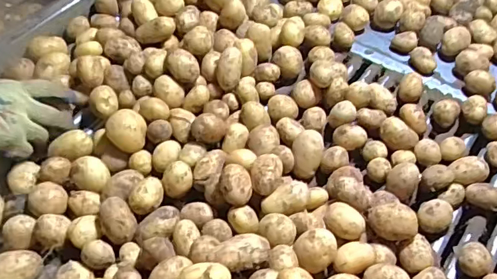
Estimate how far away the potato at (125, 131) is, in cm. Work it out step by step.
Endpoints: (126, 108), (126, 153)
True span ≈ 6.0 cm
Apparent span = 153 - 108 = 45 px
Focal length ≈ 480 px
Distance = focal length · true span / apparent span = 480 · 6.0 / 45 = 64.0 cm
